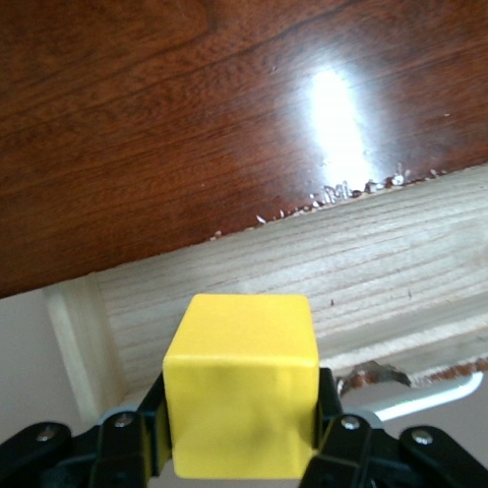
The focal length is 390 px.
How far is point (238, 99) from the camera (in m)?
0.179
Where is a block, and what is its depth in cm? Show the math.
Pixel: (243, 413)
Opposite edges: (165, 386), (318, 386)
Size in pixels = 318 - 165 = 153 px
True size ≈ 4.9 cm
Depth = focal length × true size / size in pixels = 390 × 4.9 / 153 = 12.5 cm
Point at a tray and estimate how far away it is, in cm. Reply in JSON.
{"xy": [324, 275], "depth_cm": 27.3}
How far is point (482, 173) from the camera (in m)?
0.276
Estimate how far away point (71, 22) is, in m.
0.173
